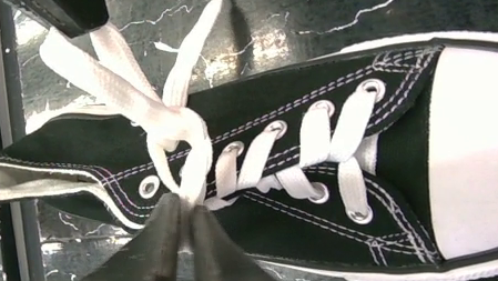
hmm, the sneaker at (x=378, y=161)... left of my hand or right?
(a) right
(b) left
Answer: a
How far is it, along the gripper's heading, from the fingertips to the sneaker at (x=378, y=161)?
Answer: 0.009 meters
